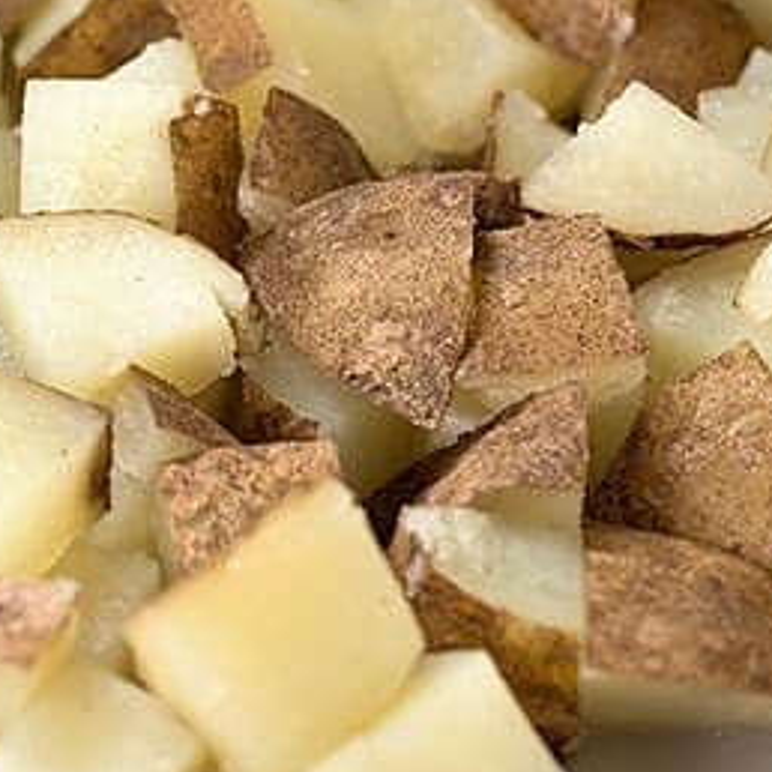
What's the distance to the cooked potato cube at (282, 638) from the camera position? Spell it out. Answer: Forty-nine centimetres
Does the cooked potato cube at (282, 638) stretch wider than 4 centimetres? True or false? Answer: False
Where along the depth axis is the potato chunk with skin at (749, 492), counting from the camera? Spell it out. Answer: Fifty-one centimetres
